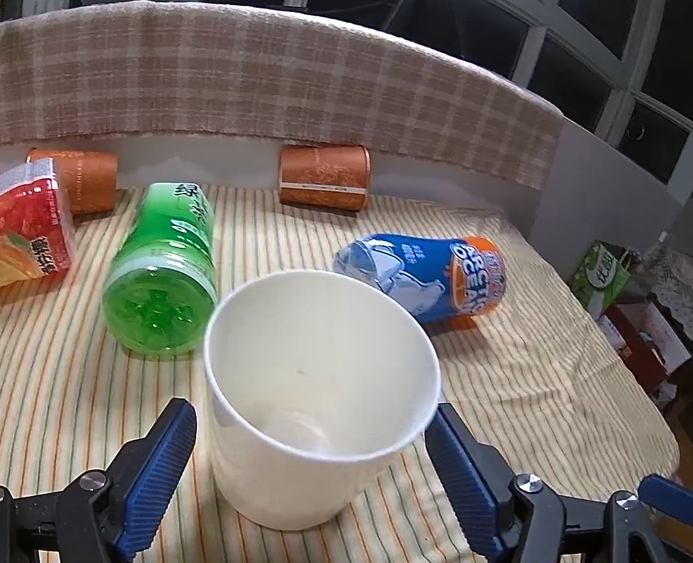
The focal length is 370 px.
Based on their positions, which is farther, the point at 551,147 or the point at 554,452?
the point at 551,147

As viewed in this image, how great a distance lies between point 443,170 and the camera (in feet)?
1.473

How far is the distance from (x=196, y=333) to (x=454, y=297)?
0.168 metres

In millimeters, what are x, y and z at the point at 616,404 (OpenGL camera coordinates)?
(260, -107, -273)

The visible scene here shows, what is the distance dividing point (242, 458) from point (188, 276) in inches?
4.13

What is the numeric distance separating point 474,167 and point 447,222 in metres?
0.096

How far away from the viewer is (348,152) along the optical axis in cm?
35.6

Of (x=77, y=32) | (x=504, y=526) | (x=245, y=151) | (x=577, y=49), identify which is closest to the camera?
(x=504, y=526)

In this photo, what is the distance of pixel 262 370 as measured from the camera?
0.467ft

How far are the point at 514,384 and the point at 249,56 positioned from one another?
1.167ft

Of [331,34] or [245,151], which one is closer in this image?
[331,34]

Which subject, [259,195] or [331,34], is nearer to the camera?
[331,34]

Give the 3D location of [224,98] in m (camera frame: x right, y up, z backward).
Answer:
(-0.110, 0.175, -0.309)

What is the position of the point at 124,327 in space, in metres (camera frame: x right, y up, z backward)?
(-0.118, -0.023, -0.173)

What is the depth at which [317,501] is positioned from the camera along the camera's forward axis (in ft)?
0.344

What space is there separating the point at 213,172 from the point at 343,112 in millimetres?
147

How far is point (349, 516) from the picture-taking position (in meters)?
0.154

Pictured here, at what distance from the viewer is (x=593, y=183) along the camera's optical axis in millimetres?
559

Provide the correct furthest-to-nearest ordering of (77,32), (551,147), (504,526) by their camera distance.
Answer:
(551,147) → (77,32) → (504,526)

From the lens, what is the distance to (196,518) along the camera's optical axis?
13.3 centimetres

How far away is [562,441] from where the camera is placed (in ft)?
0.734

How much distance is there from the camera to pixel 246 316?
125mm

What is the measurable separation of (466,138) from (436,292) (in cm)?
27.6
